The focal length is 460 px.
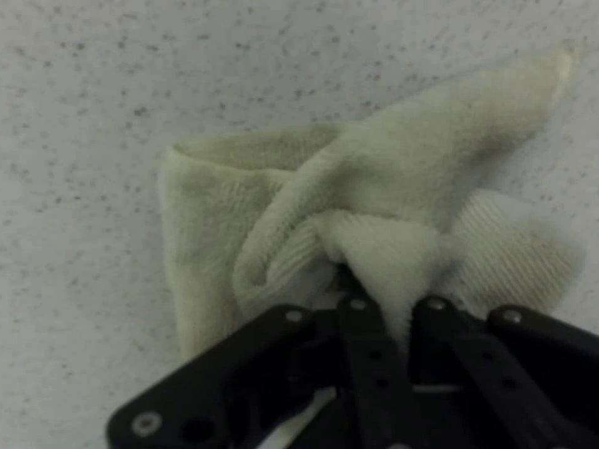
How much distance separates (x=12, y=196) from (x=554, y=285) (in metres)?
0.178

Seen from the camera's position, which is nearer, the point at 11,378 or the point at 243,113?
the point at 243,113

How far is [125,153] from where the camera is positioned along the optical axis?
5.72 inches

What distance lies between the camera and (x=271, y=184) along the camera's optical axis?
5.92 inches

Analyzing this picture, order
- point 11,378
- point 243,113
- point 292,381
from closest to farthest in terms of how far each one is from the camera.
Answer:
point 292,381 → point 243,113 → point 11,378

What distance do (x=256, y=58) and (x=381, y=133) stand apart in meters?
0.045

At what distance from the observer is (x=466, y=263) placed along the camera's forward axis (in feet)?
0.491

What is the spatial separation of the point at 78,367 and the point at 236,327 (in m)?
0.066

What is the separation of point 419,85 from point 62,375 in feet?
0.555

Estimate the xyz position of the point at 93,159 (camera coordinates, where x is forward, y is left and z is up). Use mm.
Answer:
(144, 66, 21)

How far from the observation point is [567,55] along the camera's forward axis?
6.14 inches

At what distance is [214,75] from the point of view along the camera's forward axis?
141 mm

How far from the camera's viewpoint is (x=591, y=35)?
0.525ft

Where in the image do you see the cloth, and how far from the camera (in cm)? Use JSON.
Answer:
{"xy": [394, 163], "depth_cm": 13.8}

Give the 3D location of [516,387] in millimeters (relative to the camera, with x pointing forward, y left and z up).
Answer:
(89, -41, -31)

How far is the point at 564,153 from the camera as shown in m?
0.178

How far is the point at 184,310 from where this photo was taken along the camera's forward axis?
0.161 meters

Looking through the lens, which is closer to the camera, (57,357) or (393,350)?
(393,350)
